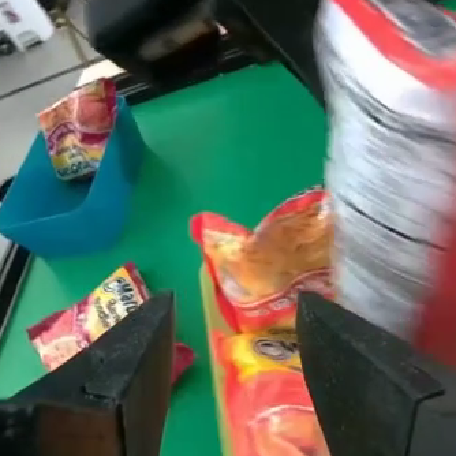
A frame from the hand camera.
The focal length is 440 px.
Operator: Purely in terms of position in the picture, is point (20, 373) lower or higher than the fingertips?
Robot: lower
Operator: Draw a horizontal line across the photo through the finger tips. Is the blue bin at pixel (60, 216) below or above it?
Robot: above
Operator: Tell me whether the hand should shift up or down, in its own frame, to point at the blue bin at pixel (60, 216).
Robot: down
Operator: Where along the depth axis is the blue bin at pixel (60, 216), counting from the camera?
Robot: 0.417 metres
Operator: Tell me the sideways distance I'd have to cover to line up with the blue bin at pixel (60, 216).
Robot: left 0.139 metres
